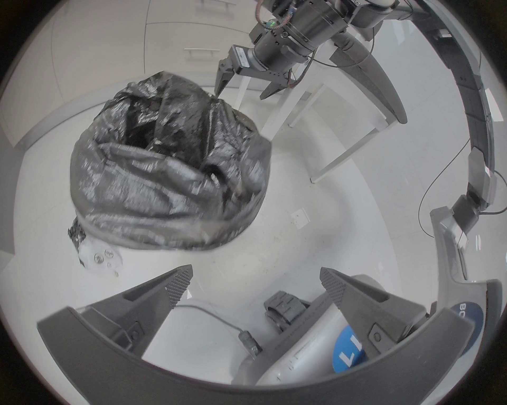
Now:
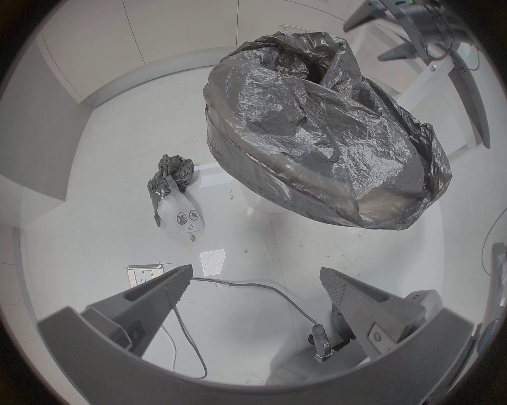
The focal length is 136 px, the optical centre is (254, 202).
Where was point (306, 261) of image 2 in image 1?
[222, 274]
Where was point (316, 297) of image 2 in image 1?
[245, 304]
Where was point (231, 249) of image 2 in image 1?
[149, 278]
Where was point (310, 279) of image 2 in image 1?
[231, 290]
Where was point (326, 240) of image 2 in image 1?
[239, 250]
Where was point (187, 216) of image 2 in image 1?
[103, 255]
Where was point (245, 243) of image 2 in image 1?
[160, 270]
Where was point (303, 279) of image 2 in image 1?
[225, 291]
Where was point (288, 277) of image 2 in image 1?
[209, 293]
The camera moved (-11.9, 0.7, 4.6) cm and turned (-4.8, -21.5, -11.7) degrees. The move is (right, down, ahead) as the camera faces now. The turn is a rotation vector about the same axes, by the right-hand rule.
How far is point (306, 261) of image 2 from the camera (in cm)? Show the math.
Match in image 1: (222, 274)
Lens distortion: too large to triangulate
Estimated depth ≈ 31.4 cm
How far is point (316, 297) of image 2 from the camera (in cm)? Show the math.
Match in image 1: (245, 304)
Lens distortion: too large to triangulate
Estimated depth ≈ 29.4 cm
